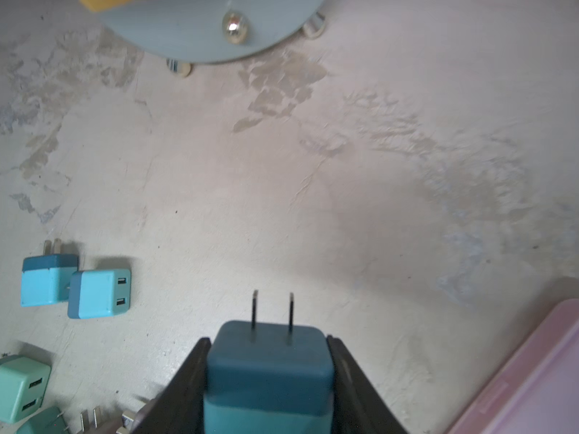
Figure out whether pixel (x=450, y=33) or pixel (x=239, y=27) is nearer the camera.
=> Pixel (x=239, y=27)
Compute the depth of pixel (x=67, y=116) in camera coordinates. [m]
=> ~0.284 meters
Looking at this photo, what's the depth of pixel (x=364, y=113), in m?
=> ~0.257 meters
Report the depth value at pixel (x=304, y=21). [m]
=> ~0.239 meters
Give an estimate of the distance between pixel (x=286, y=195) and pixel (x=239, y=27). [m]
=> ~0.147 meters
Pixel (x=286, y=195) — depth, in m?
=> ~0.246 meters
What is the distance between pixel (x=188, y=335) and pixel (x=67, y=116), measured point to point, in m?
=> ~0.295 meters
